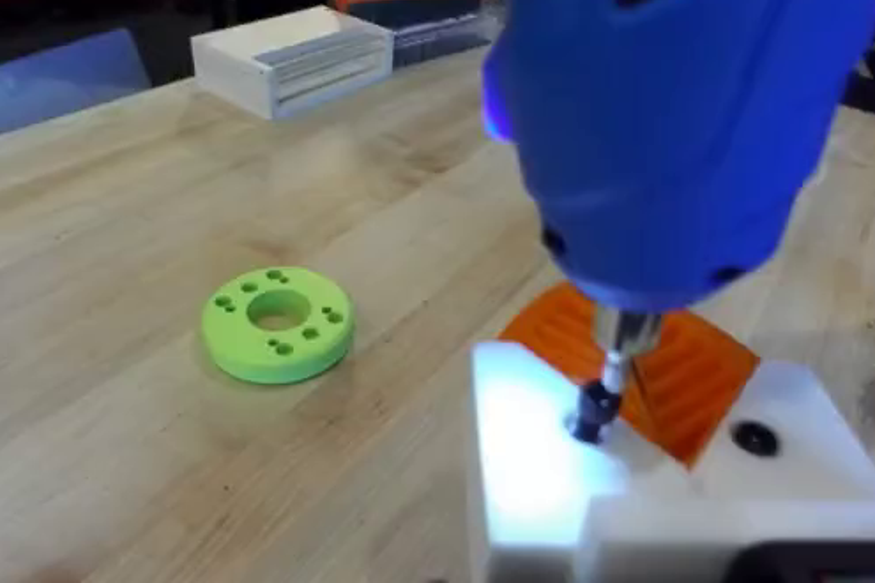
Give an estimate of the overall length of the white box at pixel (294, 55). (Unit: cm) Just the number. 21.4
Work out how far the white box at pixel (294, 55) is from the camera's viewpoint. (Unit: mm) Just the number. 641
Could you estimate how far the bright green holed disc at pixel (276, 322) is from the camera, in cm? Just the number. 40.2
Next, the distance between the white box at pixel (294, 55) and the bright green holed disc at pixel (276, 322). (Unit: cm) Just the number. 34.7
